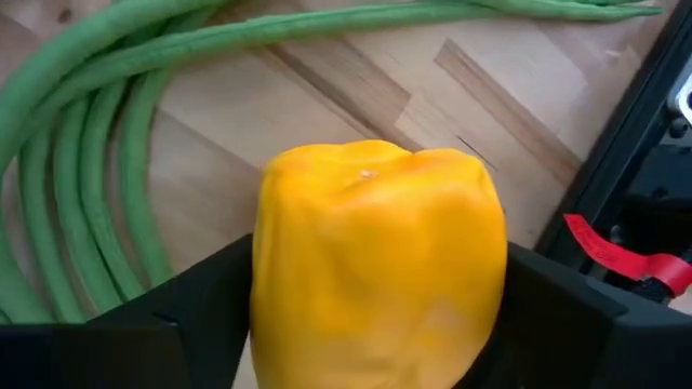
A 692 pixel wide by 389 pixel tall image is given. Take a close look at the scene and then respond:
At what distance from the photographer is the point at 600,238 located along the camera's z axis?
0.511 feet

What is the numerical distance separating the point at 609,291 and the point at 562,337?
0.042ft

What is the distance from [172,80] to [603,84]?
191 mm

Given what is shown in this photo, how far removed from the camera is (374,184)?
0.255 ft

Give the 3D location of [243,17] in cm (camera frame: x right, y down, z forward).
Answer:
(-3.5, -6.1, 12.1)

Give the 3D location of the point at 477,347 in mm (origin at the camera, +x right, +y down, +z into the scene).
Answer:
(34, 38, 88)

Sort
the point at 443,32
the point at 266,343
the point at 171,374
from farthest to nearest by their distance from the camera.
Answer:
the point at 443,32
the point at 266,343
the point at 171,374

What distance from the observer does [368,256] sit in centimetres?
7.3

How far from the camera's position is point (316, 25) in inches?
4.89

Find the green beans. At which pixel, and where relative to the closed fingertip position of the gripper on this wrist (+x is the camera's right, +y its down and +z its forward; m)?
(76,162), offset (-0.097, -0.029, 0.004)

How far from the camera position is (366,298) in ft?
0.25

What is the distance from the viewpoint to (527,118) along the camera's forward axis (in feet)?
0.52

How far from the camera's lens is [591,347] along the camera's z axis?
0.207ft

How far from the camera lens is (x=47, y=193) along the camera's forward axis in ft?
0.37

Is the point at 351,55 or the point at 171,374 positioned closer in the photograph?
the point at 171,374

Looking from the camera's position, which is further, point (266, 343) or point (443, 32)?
point (443, 32)

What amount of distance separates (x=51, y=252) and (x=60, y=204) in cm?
1.6

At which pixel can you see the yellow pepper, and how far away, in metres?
[377,265], 0.074 metres

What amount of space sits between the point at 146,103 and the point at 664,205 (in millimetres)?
205
